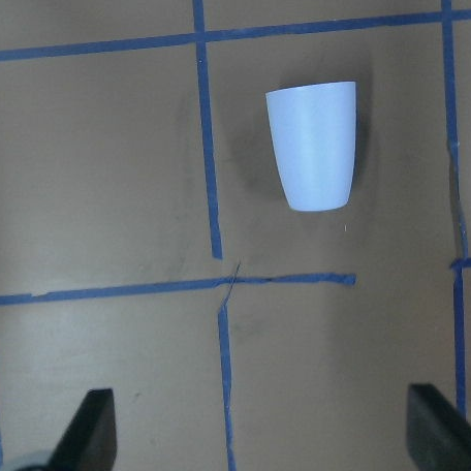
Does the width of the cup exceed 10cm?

No

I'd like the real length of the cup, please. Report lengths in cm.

The actual length of the cup is close to 10.8cm.

